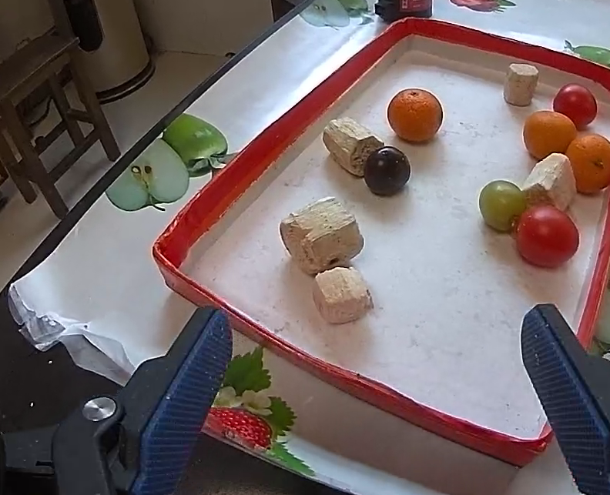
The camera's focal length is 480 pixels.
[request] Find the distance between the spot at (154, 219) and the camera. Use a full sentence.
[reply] The distance between the camera and the spot at (154, 219) comes out to 282 millimetres.
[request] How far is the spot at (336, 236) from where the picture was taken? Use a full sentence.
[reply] The camera is separated from the spot at (336, 236) by 224 millimetres.
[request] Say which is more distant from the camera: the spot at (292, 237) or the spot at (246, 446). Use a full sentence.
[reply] Looking at the spot at (292, 237) and the spot at (246, 446), the one further back is the spot at (292, 237).
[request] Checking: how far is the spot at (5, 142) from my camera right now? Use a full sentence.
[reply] In camera coordinates, the spot at (5, 142) has a depth of 1351 millimetres.
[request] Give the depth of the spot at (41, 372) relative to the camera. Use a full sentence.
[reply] The spot at (41, 372) has a depth from the camera of 221 millimetres.
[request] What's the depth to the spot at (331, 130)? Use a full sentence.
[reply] The range from the camera to the spot at (331, 130) is 290 millimetres.
